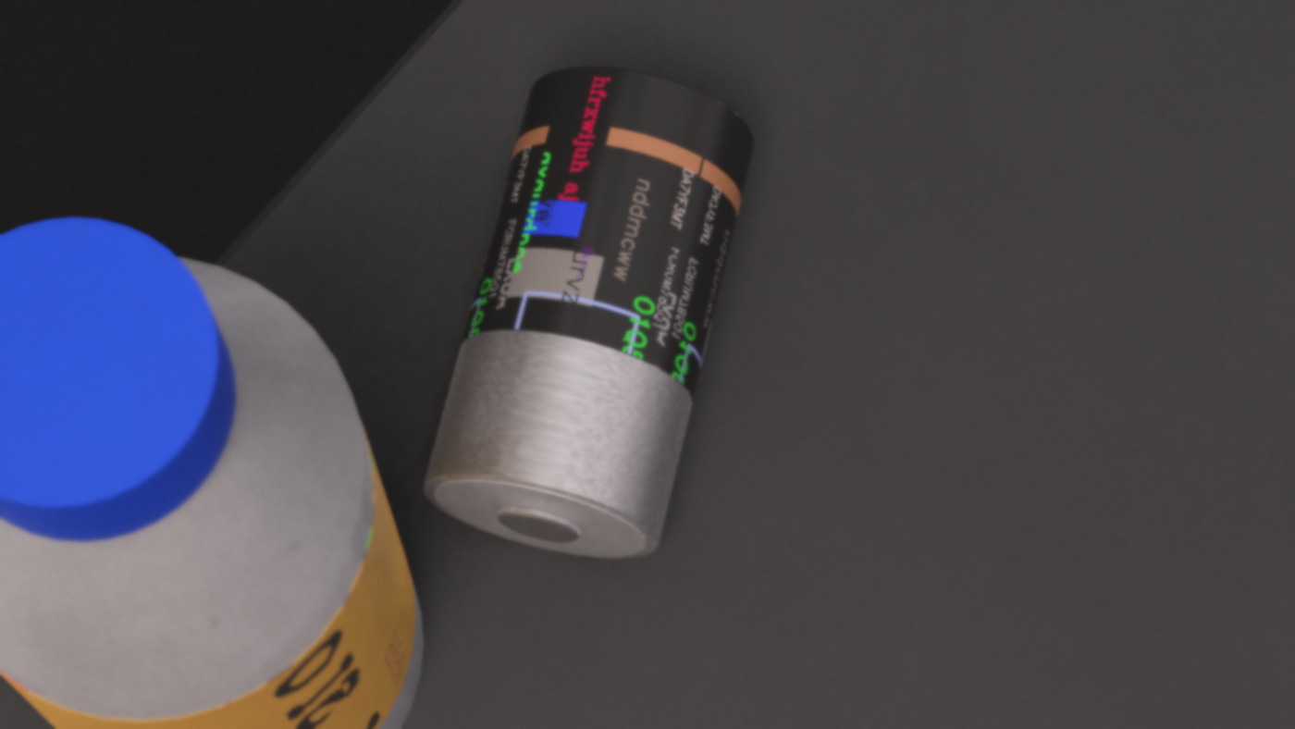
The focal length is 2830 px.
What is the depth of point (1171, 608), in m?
0.398
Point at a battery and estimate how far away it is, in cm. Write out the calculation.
Pixel: (592, 314)
Edge pixels: (533, 546), (651, 74)
Span in the image = √((651 − 533)² + (546 − 74)²) = 487 px
Physical span ≈ 6.7 cm
Distance from the camera = focal length × physical span / span in the image = 2830 × 6.7 / 487 = 38.9 cm
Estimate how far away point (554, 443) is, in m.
0.371
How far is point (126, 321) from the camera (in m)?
0.279
